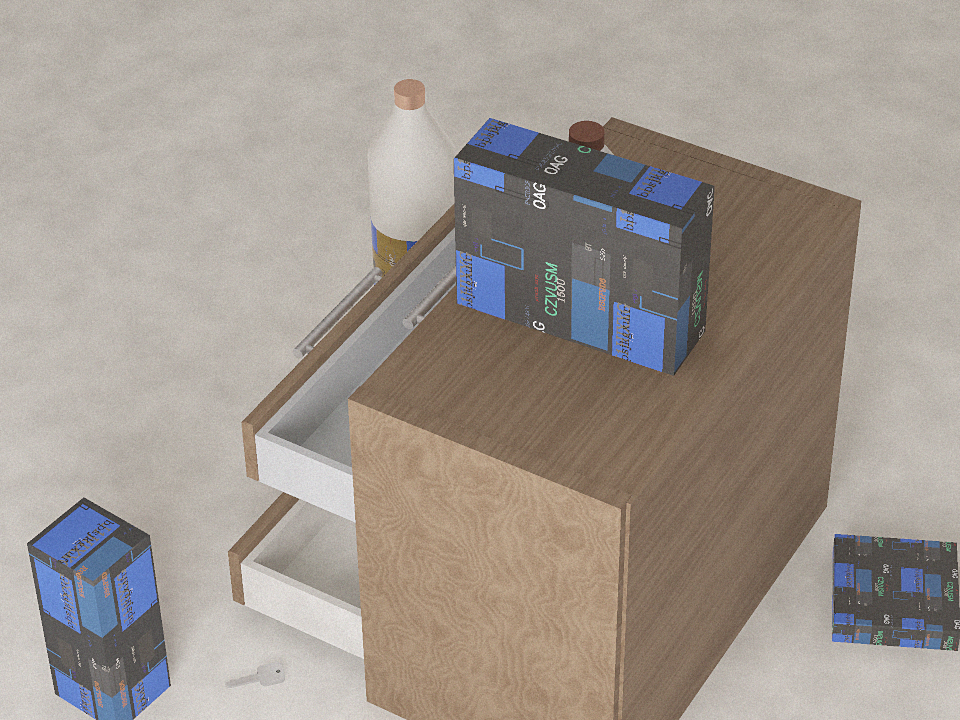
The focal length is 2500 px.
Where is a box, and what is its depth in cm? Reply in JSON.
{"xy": [582, 244], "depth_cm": 198.5}
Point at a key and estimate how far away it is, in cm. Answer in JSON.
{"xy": [262, 675], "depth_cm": 227.4}
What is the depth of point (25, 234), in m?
2.766
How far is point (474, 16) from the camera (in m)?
3.080
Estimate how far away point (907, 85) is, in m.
2.960
